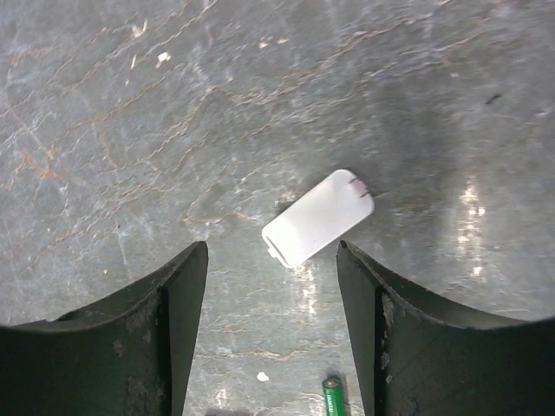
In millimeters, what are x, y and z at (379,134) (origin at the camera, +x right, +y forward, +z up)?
(49, 161, 35)

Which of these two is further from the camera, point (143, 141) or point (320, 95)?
point (143, 141)

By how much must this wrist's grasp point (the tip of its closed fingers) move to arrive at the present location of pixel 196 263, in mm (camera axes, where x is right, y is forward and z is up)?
(-28, -22, -3)

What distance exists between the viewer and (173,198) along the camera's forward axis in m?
0.21

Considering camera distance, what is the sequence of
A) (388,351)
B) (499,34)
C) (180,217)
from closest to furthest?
(388,351) < (499,34) < (180,217)

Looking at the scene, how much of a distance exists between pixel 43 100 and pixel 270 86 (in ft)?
0.58

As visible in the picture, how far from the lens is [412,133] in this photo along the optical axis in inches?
6.13

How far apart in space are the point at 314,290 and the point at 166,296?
0.11 metres

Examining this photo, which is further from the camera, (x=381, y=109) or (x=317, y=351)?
(x=317, y=351)

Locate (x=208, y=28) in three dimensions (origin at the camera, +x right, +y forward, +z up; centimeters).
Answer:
(-3.7, 18.5, 9.9)

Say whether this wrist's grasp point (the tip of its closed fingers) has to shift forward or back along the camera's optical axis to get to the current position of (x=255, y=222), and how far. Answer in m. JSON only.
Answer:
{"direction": "forward", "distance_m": 0.045}

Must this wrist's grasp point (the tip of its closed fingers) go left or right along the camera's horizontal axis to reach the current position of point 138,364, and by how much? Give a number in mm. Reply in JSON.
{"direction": "left", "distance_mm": 28}

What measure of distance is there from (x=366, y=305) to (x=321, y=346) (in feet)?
0.34

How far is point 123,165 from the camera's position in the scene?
224 millimetres

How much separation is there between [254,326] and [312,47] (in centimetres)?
15.9

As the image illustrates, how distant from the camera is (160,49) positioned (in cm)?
19.9

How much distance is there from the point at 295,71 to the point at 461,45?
75 millimetres

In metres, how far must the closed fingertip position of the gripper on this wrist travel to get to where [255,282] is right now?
0.06

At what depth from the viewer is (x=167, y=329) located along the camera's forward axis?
0.304 feet

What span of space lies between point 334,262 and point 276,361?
7.5cm

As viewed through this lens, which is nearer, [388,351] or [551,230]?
[388,351]

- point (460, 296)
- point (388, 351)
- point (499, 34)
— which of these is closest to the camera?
point (388, 351)

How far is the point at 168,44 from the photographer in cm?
19.6

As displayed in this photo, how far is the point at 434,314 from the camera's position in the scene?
74 mm

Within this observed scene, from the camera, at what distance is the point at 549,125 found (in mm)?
136

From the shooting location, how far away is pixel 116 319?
0.07m

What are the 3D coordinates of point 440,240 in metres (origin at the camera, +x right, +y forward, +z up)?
(0.078, 0.159, -0.015)
